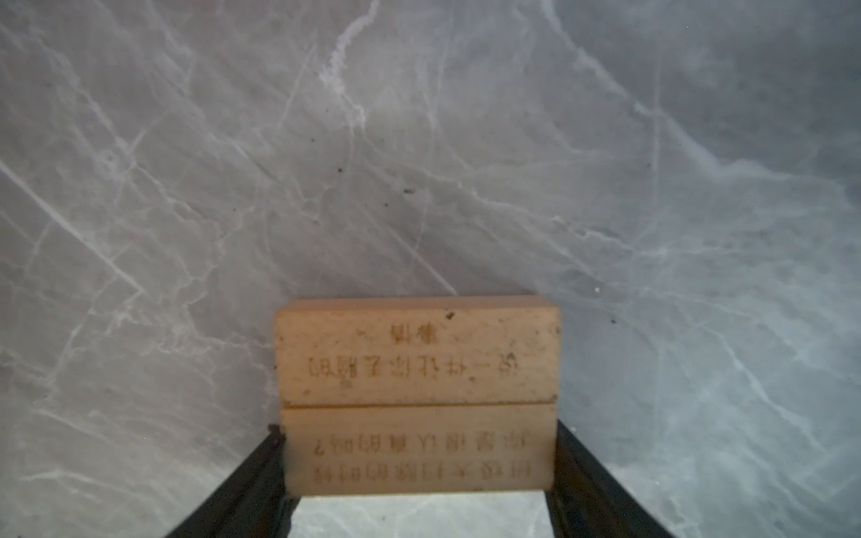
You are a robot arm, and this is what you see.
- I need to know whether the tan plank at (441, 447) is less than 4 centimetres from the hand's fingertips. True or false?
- true
